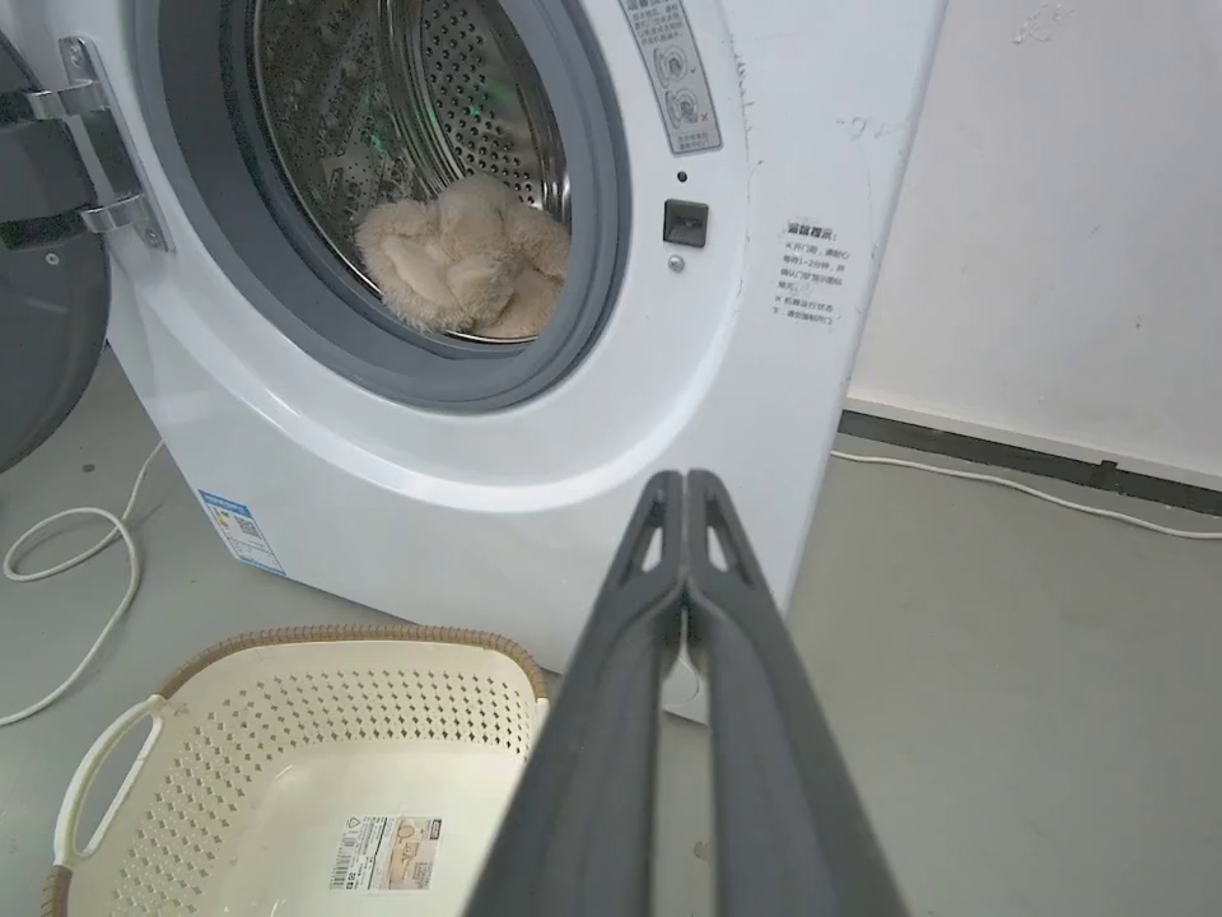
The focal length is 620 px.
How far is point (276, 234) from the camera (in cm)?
47.7
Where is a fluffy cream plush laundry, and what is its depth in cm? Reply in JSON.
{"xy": [465, 252], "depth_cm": 52.7}
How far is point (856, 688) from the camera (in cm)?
65.1
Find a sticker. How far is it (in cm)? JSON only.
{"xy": [386, 855], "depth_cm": 50.7}
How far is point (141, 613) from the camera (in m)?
0.69
